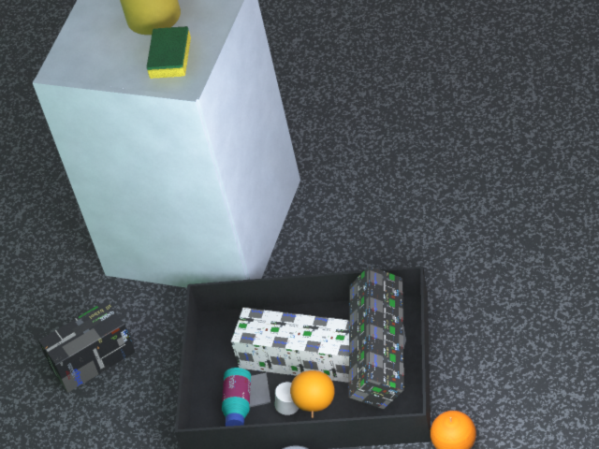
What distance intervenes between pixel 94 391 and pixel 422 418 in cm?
58.1

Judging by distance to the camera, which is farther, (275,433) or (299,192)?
(299,192)

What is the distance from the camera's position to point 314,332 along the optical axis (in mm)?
2996

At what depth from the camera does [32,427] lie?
3.060 m

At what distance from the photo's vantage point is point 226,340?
122.51 inches

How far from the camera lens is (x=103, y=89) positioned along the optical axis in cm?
285.2

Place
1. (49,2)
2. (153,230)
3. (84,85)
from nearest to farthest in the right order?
(84,85) → (153,230) → (49,2)

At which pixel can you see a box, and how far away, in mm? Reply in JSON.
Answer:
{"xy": [292, 343], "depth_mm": 2988}

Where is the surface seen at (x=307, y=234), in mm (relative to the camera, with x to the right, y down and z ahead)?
(14, 17, 3240)

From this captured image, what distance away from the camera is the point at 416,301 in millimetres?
3100

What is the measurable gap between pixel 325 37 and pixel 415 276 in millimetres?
677

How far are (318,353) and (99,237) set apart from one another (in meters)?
0.461

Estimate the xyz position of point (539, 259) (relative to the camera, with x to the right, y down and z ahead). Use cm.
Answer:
(40.8, 6.0, 312.1)

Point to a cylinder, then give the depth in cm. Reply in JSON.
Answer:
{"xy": [284, 399], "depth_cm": 295.2}

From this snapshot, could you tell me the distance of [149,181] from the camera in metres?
2.997

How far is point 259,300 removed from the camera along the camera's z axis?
3132mm

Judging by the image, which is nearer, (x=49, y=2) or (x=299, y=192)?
(x=299, y=192)

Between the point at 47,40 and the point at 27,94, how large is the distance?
15.1cm

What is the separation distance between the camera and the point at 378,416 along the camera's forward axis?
2874mm
